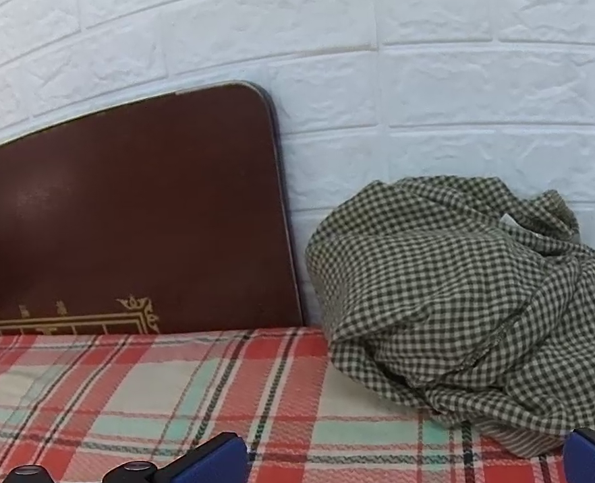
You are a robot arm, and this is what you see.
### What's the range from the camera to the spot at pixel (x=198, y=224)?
The spot at pixel (x=198, y=224) sits 44.6 cm from the camera.

